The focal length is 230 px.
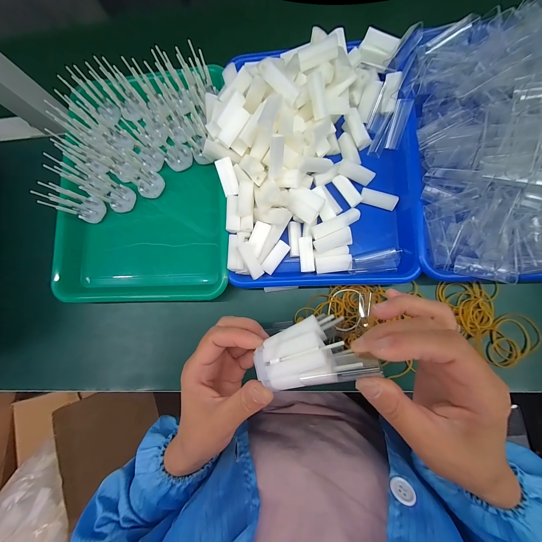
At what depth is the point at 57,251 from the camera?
32.8 cm

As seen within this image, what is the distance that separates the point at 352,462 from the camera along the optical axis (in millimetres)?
241

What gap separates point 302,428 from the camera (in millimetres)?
304

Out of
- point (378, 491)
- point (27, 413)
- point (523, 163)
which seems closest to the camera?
point (378, 491)

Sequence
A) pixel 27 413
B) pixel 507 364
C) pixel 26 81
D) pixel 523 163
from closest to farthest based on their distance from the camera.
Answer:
pixel 523 163, pixel 507 364, pixel 26 81, pixel 27 413

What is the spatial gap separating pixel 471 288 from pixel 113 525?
19.45 inches

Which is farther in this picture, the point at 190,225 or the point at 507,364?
the point at 190,225

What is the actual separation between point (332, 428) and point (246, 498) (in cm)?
13.4

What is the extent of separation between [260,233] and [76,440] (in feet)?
1.610

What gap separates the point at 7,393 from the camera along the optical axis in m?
0.539

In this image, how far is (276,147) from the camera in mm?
261

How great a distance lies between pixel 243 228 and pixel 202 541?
0.286m

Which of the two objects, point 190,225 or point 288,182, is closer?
point 288,182

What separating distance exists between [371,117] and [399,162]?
0.247 ft

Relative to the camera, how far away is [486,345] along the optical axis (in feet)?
0.938

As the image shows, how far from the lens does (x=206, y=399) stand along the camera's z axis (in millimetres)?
195

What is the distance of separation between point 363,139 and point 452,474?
0.342 m

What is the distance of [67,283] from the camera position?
33.2 cm

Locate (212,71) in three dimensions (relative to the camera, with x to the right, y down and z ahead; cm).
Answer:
(-8.2, -28.0, 33.0)

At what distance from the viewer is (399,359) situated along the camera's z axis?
0.133 metres

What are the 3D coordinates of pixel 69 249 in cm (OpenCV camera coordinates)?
(-28.8, -3.1, 33.6)

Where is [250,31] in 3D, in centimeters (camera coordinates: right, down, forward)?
(-5.4, -62.0, 60.9)

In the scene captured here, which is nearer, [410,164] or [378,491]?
[378,491]
